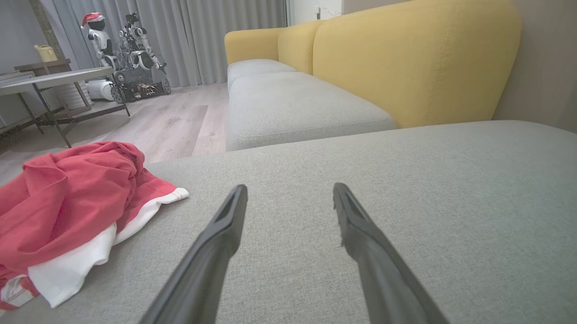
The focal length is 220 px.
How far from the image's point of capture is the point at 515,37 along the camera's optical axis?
0.595 meters

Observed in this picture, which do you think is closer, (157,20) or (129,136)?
(129,136)

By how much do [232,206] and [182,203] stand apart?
27.0 centimetres

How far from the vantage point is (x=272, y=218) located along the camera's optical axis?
11.08 inches

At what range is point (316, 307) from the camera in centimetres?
19.3

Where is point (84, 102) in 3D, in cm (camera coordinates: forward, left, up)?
(248.0, 239.5, 81.4)

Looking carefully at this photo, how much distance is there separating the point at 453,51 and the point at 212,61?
3.528 metres

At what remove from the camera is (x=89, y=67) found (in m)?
3.003

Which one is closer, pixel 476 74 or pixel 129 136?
pixel 476 74

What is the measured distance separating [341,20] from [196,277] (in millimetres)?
1414

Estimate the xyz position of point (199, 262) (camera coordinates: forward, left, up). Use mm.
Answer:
(66, 27, -27)

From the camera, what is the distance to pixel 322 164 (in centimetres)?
38.4

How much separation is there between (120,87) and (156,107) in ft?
2.323

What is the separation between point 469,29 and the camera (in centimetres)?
56.2

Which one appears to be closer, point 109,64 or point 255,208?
point 255,208

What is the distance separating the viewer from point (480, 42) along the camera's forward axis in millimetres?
579

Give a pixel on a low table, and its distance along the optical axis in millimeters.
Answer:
(54, 78), 1412 millimeters

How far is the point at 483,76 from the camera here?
24.78 inches
